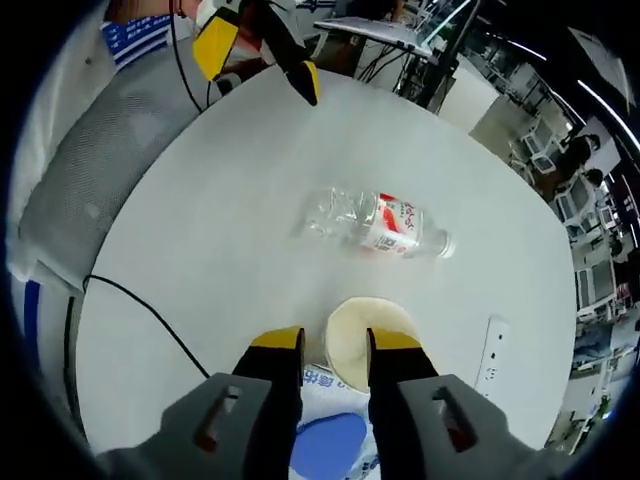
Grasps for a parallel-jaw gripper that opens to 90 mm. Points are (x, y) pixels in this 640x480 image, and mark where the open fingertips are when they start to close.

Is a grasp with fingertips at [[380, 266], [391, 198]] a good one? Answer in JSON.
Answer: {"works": true}

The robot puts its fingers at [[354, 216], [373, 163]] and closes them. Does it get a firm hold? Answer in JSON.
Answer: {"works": false, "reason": "finger_hits_object"}

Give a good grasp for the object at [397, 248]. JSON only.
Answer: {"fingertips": [[361, 262], [368, 190]]}

